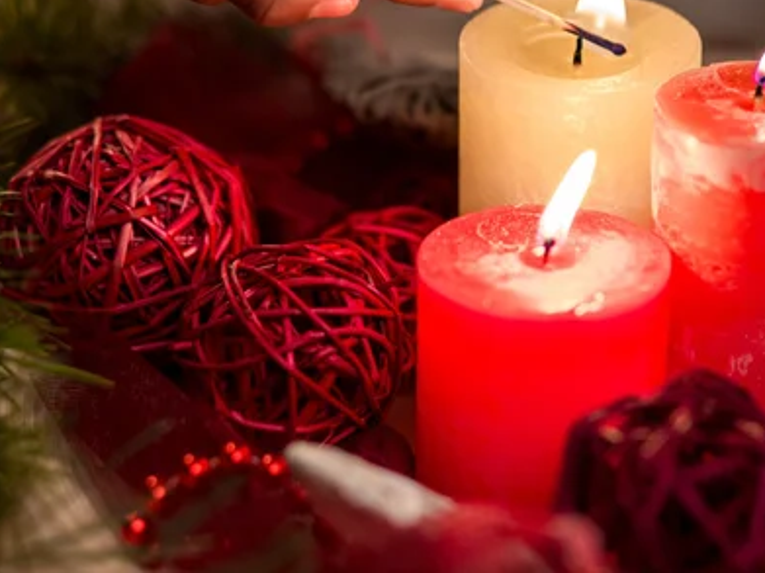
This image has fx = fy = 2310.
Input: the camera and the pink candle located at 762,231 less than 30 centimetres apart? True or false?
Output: false
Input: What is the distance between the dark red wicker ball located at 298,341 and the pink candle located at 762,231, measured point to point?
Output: approx. 13.5 centimetres
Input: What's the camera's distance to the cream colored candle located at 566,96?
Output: approx. 69.1 centimetres
